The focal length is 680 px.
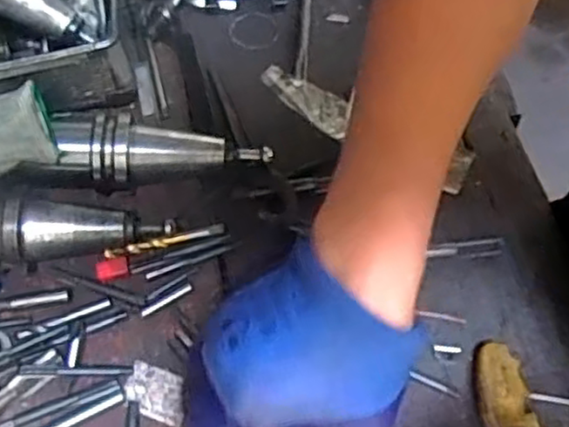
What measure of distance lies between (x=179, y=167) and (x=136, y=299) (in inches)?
3.82

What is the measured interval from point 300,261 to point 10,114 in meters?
0.233

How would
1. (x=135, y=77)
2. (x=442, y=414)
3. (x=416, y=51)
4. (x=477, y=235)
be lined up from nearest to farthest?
(x=416, y=51)
(x=442, y=414)
(x=477, y=235)
(x=135, y=77)

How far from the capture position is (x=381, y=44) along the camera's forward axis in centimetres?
36.9

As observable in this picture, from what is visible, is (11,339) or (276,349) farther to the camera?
(11,339)

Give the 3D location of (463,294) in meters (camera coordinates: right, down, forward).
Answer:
(0.120, 0.054, 0.478)

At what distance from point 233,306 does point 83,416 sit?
157mm

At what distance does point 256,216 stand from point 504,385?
0.195 m

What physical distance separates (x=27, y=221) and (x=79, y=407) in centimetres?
12.6

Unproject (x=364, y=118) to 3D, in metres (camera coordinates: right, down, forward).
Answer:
(0.042, -0.050, 0.358)

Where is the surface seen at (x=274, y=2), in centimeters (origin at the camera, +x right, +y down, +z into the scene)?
(-0.9, -18.5, 58.7)

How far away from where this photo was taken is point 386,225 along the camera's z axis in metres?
0.326

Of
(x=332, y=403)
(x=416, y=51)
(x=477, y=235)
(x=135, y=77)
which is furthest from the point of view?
(x=135, y=77)

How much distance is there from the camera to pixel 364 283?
32.0cm

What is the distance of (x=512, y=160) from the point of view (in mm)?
526

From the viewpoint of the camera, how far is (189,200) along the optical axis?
0.502m

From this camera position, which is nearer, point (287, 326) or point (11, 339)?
point (287, 326)

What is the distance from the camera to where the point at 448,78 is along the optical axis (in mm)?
359

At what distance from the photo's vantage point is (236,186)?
506 mm

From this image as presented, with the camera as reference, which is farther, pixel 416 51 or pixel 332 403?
pixel 416 51

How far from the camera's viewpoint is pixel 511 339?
468 millimetres

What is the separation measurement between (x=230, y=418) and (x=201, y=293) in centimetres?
17.4

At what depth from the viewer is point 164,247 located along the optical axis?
487 millimetres
